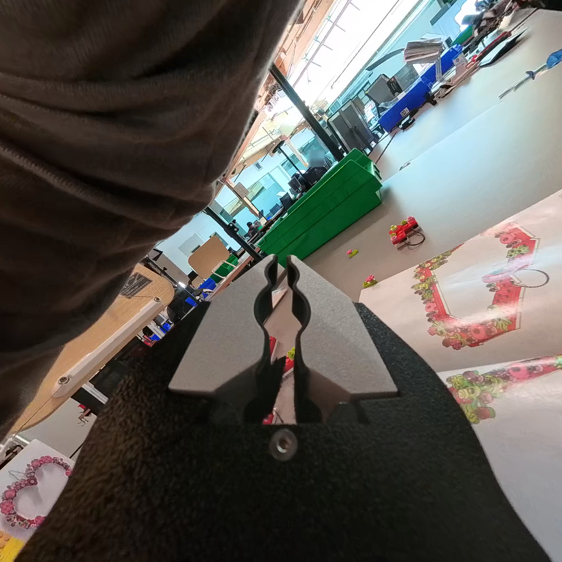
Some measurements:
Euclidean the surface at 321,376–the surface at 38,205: 103 mm
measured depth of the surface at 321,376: 68 mm
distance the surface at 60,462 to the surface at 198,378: 520 mm
